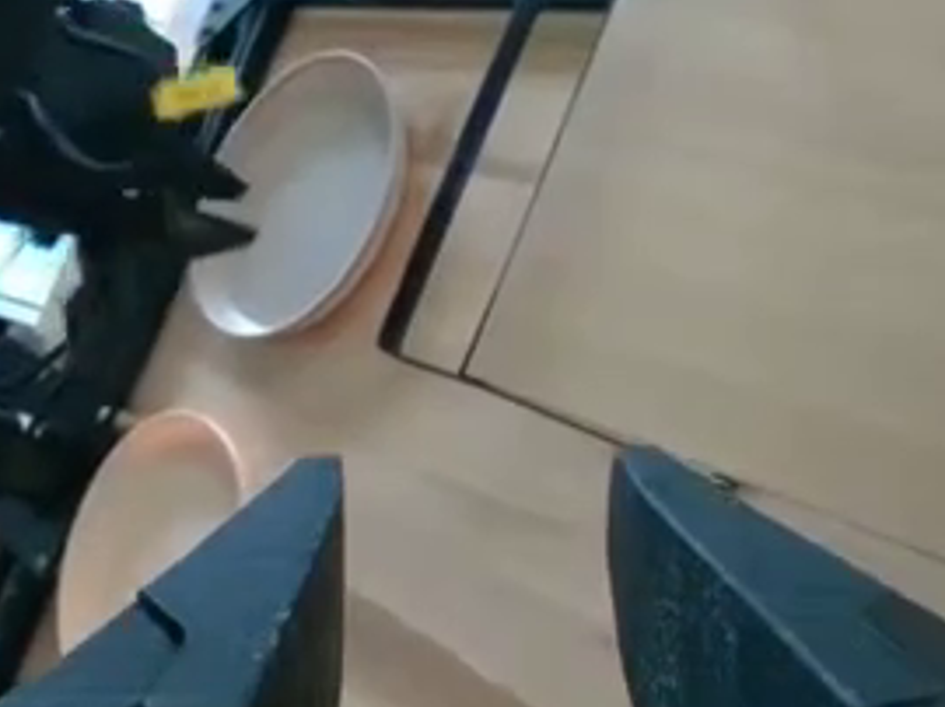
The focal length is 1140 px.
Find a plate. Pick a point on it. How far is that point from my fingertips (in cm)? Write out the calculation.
Where the fingertips would meet: pixel (477, 502), depth: about 10.9 cm
Plate: pixel (320, 141), depth: about 73.0 cm
Ahead = object depth - fingertip depth = 73.0 - 10.9 = 62.1 cm
Right of the fingertips: about -4.0 cm
Down from the fingertips: about -12.5 cm
Total distance = sqrt(ahead^2 + right^2 + down^2) = sqrt(62.1^2 + (-4.0)^2 + (-12.5)^2) = 63.5 cm
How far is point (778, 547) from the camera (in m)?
0.081
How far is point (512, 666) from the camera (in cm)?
49.5
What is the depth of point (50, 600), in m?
0.778
